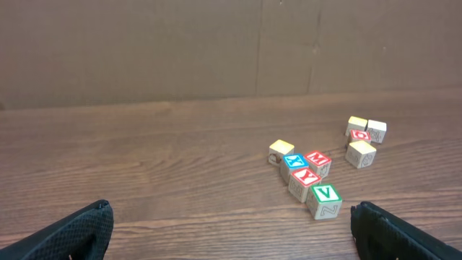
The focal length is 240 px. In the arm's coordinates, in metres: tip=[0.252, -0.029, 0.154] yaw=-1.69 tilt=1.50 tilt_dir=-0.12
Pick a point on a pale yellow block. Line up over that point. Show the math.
Pale yellow block: at (281, 149)
Going straight down, the gripper lands: below the picture
Offset right in the picture ≈ 0.078 m
Offset up in the picture ≈ 0.236 m
Picture right, in the arm's axes = (cos(yaw), sin(yaw)) = (cos(-1.69), sin(-1.69)) = (-0.119, -0.993)
Picture up, in the arm's axes = (-sin(yaw), cos(yaw)) = (0.993, -0.119)
Move = offset right * picture right + offset up * picture up = 0.078 * (-0.119, -0.993) + 0.236 * (0.993, -0.119) = (0.225, -0.106) m
Target = tip + move = (0.252, -0.029) + (0.225, -0.106) = (0.477, -0.135) m
Distance to move = sqrt(0.225^2 + (-0.106)^2) = 0.249 m
Already lined up (within 0.02 m)? 0.249 >= 0.02, so no
